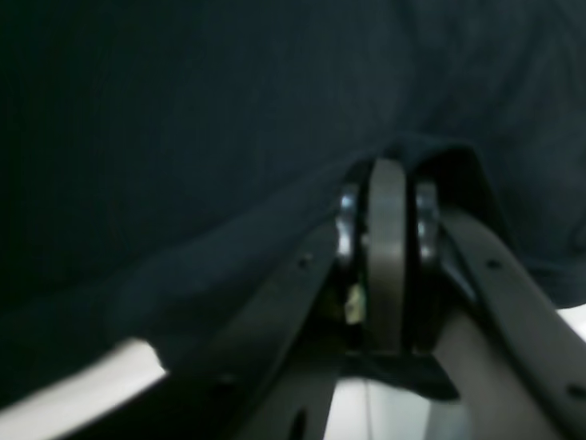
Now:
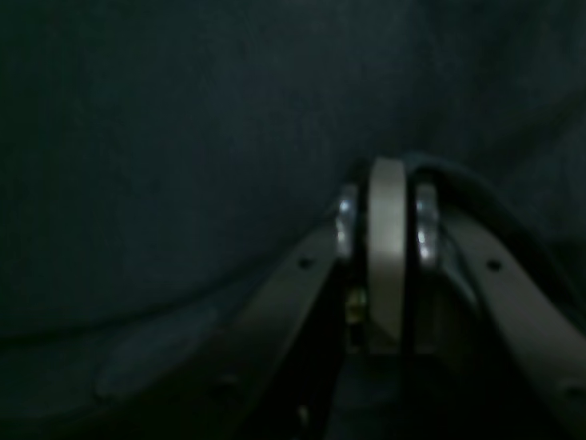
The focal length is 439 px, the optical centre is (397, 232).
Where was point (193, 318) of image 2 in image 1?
[204, 27]
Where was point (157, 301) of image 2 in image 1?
[175, 16]
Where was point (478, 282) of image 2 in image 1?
on the gripper
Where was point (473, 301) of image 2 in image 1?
on the gripper
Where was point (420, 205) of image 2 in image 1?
on the gripper
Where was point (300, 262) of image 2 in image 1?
on the gripper
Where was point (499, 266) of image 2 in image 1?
on the gripper
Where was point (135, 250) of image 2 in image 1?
out of view
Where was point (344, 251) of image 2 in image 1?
on the gripper
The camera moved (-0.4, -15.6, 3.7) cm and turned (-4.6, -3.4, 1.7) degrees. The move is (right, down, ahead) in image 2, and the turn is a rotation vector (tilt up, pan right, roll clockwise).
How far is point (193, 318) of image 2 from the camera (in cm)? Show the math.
Same point in image 1: (204, 27)
Lens distortion: small
With the camera's turn undone = (204, 27) rotated by (4.6, 3.4, -1.7) degrees = (221, -6)
Parallax in y = -6 - 318 = -324 px
Pixels from centre = -6 - 232 = -238 px
Depth = (focal length * move down - pixels from centre * move ahead) / parallax = (439 * (-15.6) - (-238) * 3.7) / (-324) = (-6848.4 - (-880.6)) / (-324) = -5967.8 / (-324) = 18.4 cm
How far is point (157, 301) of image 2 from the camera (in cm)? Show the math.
Same point in image 1: (175, 16)
Lens distortion: small
With the camera's turn undone = (175, 16) rotated by (4.6, 3.4, -1.7) degrees = (191, -16)
Parallax in y = -16 - 301 = -317 px
Pixels from centre = -16 - 232 = -248 px
Depth = (focal length * move down - pixels from centre * move ahead) / parallax = (439 * (-15.6) - (-248) * 3.7) / (-317) = (-6848.4 - (-917.6)) / (-317) = -5930.8 / (-317) = 18.7 cm
